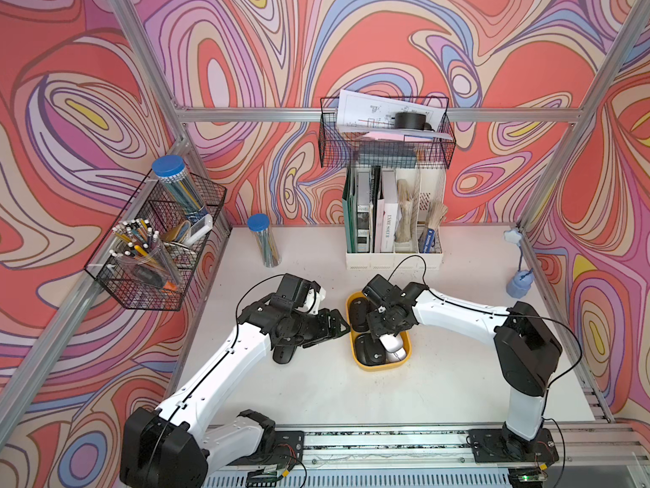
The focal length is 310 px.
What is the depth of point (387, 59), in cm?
83.0
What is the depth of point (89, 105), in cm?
63.9
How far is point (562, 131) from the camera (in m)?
0.971
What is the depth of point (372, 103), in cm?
86.1
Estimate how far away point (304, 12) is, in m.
0.753
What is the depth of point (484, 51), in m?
0.814
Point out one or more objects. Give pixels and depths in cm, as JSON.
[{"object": "clear pen holder cup", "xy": [135, 242], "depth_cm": 61.2}, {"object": "green folder", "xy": [350, 201], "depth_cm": 88.3}, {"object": "black tape roll", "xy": [403, 120], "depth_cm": 84.0}, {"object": "blue lid tube in basket", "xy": [171, 170], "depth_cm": 70.6}, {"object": "white papers in basket", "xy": [355, 110], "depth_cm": 86.9}]
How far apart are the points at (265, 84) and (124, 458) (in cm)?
87.8
